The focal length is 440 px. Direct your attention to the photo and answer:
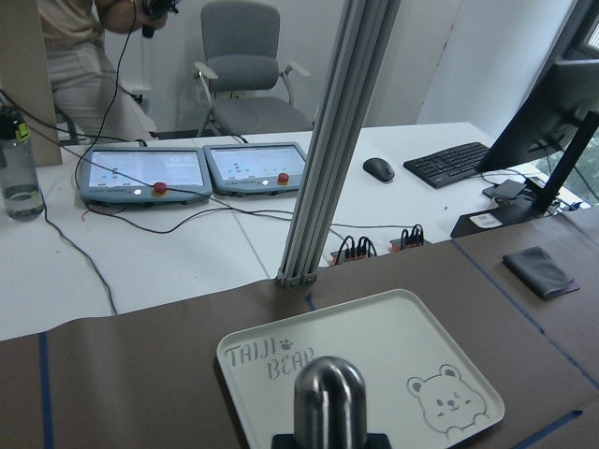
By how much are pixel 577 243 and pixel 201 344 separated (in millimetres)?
1056

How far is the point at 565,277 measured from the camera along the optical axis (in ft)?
3.204

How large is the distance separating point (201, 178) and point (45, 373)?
1.938 ft

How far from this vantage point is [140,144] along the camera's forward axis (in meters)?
1.144

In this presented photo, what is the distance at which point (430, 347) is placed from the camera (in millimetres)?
761

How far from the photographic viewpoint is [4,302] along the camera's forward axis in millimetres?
694

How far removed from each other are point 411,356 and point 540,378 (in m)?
0.238

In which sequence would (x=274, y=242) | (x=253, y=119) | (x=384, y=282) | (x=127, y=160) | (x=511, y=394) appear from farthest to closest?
(x=253, y=119) → (x=127, y=160) → (x=274, y=242) → (x=384, y=282) → (x=511, y=394)

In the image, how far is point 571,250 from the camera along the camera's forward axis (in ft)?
3.782

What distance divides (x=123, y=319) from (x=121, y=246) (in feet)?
0.739

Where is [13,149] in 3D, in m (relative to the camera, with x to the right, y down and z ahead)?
(-0.526, -0.143, 0.797)

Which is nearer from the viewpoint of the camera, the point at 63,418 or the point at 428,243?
the point at 63,418

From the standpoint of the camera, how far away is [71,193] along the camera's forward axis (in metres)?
0.957

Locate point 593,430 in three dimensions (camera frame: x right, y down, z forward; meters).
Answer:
(0.476, 0.331, 0.699)

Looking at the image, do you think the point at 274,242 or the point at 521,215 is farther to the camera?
the point at 521,215

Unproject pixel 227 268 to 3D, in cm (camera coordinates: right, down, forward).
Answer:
(-14.2, 8.3, 85.9)

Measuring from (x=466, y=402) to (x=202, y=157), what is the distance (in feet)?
2.720

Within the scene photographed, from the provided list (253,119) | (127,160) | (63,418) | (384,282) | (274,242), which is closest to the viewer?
(63,418)

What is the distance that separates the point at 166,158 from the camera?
3.610 feet

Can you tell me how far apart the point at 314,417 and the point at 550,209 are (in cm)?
141.2

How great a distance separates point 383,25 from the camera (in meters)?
0.514

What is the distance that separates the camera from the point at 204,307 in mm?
732

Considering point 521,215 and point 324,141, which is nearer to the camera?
point 324,141
